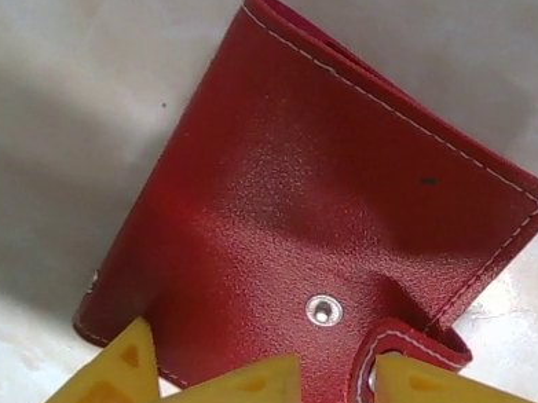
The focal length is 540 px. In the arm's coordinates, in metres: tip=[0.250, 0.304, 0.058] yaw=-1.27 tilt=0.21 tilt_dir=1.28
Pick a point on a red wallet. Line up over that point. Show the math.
Red wallet: at (314, 219)
Going straight down, the gripper lands at: (360, 291)
Offset right in the image ≈ -0.010 m
Offset up in the image ≈ 0.017 m
Image right, in the arm's axes = (cos(yaw), sin(yaw)) = (cos(-1.27), sin(-1.27)) = (0.296, -0.955)
Image up, in the arm's axes = (-sin(yaw), cos(yaw)) = (0.955, 0.296)
Move = offset right * image right + offset up * image up = -0.010 * (0.296, -0.955) + 0.017 * (0.955, 0.296) = (0.013, 0.015) m
New position = tip + move = (0.250, 0.304) + (0.013, 0.015) = (0.263, 0.319) m
Distance to move = sqrt(0.013^2 + 0.015^2) = 0.01985 m
Already lined up (within 0.02 m)? 0.01985 < 0.02, so yes
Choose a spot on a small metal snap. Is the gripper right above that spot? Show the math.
Small metal snap: at (324, 308)
Going straight down, the gripper lands at: (360, 291)
Offset right in the image ≈ -0.009 m
Offset up in the image ≈ -0.006 m
Image right, in the arm's axes = (cos(yaw), sin(yaw)) = (cos(-1.27), sin(-1.27)) = (0.296, -0.955)
Image up, in the arm's axes = (-sin(yaw), cos(yaw)) = (0.955, 0.296)
Move = offset right * image right + offset up * image up = -0.009 * (0.296, -0.955) + (-0.006) * (0.955, 0.296) = (-0.008, 0.007) m
New position = tip + move = (0.250, 0.304) + (-0.008, 0.007) = (0.242, 0.311) m
Distance to move = sqrt((-0.008)^2 + 0.007^2) = 0.011 m
Lined up (within 0.02 m)? 0.011 < 0.02, so yes
